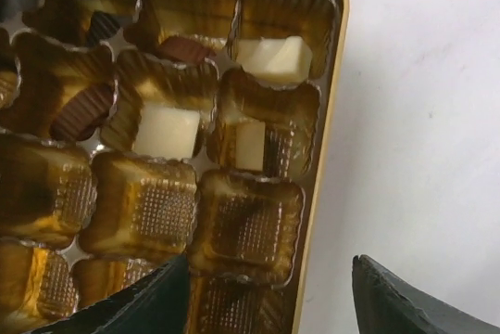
1. If you cut the photo in half but wanted to keep the part of the small shiny dimpled tray at column 105, row 132, which half would you keep, left or right?
left
2. From which side should air be blown at the small shiny dimpled tray at column 105, row 132 to move it toward the photo's middle, right or left?
left
